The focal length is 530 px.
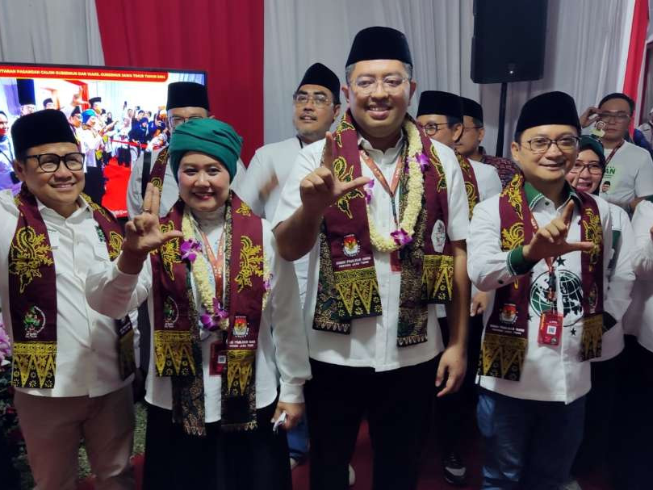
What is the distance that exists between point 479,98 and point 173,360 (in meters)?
4.30

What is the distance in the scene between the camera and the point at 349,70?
1816 mm

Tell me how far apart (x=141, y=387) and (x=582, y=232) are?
6.51 ft

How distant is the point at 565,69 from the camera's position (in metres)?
4.86

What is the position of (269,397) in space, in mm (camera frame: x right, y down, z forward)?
(-185, 495, 1707)

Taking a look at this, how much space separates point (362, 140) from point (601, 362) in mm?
1617

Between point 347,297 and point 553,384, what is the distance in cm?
78

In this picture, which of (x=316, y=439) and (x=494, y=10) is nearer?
(x=316, y=439)

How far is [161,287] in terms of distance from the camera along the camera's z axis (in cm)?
166

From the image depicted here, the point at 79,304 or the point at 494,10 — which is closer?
the point at 79,304

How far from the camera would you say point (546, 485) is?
1953 mm

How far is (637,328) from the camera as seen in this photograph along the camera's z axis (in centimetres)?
240

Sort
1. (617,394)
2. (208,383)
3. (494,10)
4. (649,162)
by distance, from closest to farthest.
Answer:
(208,383), (617,394), (649,162), (494,10)

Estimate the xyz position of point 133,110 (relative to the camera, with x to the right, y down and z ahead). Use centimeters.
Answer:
(-134, -93, 357)

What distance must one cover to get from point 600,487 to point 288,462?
184 centimetres

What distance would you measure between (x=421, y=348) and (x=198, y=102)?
2176mm

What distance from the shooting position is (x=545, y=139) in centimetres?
187

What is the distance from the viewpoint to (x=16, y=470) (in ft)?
8.41

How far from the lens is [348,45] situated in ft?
14.8

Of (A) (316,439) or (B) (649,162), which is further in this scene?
(B) (649,162)

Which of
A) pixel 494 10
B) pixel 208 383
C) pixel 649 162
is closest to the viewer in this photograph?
pixel 208 383

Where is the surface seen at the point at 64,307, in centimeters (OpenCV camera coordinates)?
(-89, 21, 174)

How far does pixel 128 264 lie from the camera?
141 cm
